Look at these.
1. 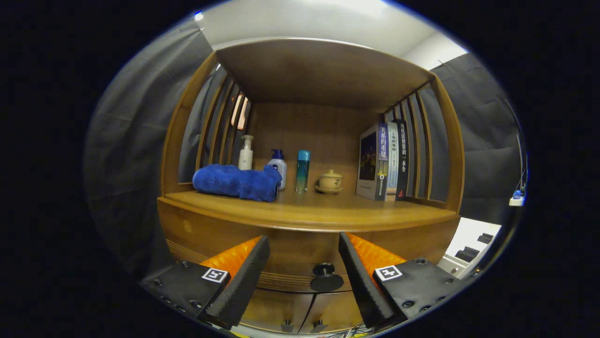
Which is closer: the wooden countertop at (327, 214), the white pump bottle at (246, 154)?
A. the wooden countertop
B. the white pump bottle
A.
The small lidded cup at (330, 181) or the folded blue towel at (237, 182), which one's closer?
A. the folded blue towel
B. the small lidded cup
A.
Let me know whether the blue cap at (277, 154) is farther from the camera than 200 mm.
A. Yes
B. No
A.
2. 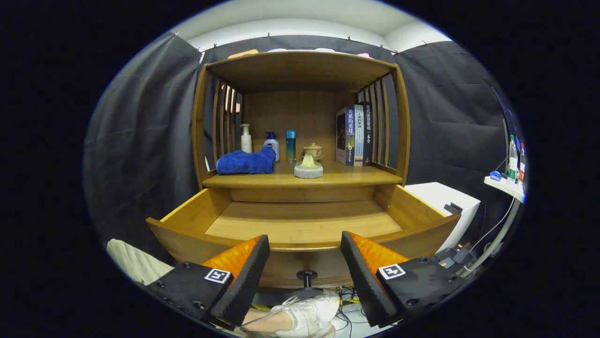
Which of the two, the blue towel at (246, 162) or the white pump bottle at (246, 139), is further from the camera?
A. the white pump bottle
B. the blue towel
A.
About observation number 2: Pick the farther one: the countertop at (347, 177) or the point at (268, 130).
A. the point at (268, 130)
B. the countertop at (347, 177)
A.
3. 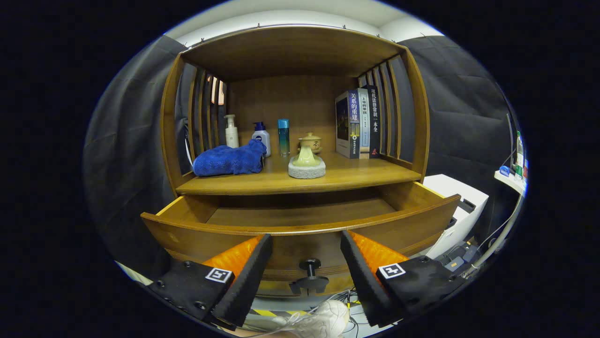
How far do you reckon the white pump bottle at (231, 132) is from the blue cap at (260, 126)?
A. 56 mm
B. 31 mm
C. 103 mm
C.
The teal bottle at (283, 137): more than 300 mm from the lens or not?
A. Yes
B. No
A.
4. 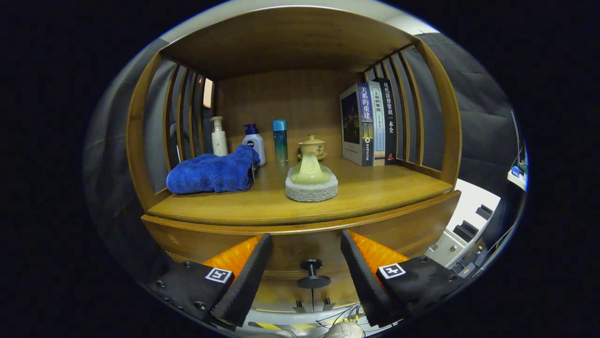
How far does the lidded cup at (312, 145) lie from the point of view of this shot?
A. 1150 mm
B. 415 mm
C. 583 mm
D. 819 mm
B.
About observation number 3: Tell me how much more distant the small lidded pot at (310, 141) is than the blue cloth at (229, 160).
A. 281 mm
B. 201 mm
B.
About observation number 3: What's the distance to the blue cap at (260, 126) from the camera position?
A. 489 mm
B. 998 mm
A.
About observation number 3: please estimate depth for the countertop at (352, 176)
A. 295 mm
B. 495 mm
A.
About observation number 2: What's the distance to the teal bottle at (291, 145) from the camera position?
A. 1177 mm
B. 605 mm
B.
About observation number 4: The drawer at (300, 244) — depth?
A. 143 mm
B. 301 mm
A.
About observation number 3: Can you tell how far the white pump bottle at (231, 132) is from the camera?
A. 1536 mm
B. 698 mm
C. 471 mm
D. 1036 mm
C.
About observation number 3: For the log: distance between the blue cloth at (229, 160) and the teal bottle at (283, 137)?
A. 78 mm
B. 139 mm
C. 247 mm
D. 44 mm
C.
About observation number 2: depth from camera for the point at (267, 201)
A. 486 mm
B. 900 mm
A.
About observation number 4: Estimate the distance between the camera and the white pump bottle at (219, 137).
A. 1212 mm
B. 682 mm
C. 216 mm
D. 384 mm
D.
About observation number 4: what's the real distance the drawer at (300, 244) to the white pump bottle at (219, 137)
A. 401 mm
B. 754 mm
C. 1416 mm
A.
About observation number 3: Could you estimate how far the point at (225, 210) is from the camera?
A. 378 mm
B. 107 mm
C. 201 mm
A.
